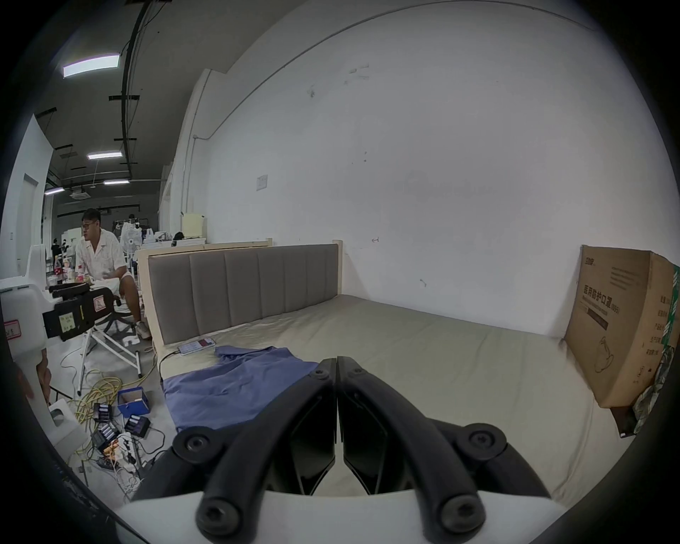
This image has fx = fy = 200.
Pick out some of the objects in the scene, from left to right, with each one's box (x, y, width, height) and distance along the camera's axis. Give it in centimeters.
gray upholstered headboard: [148, 243, 193, 101], 67.1 cm
blue folded cloth: [164, 346, 153, 85], 43.0 cm
white smartphone: [178, 338, 37, 17], 58.8 cm

